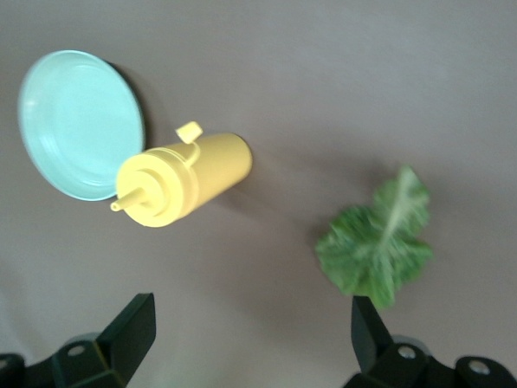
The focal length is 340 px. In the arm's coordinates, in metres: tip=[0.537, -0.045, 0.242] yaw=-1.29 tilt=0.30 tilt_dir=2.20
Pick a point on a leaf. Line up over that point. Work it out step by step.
Leaf: pixel (377, 245)
Spot straight below the gripper: (325, 189)
Error right in the picture ~ 0.061 m
Error up in the picture ~ -0.056 m
Picture right, in the arm's axes = (cos(yaw), sin(yaw)) = (cos(-1.29), sin(-1.29)) = (0.277, -0.961)
Picture up, in the arm's axes = (-sin(yaw), cos(yaw)) = (0.961, 0.277)
Move = error right * picture right + error up * picture up = 0.061 * (0.277, -0.961) + (-0.056) * (0.961, 0.277) = (-0.037, -0.074) m
New position = tip + move = (0.537, -0.045) + (-0.037, -0.074) = (0.500, -0.119) m
Distance to move = sqrt((-0.037)**2 + (-0.074)**2) = 0.083 m
Already lined up (within 0.02 m)? 0.083 >= 0.02, so no
